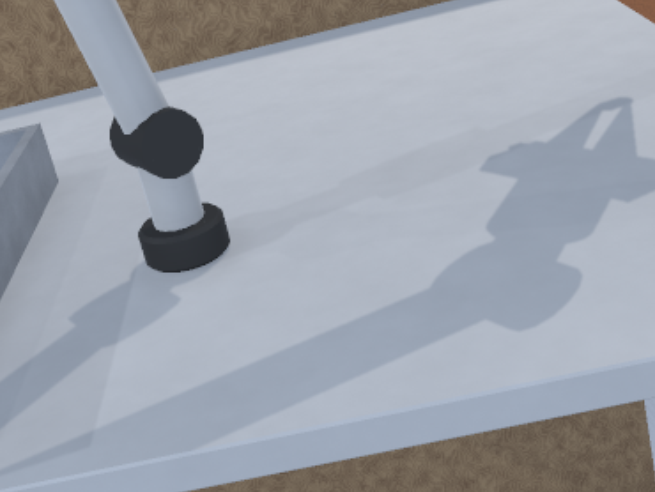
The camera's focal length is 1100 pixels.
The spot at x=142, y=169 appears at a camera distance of 0.96 meters.
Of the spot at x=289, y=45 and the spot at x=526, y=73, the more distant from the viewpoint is the spot at x=289, y=45.
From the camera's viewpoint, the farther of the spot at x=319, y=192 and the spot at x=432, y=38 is the spot at x=432, y=38.
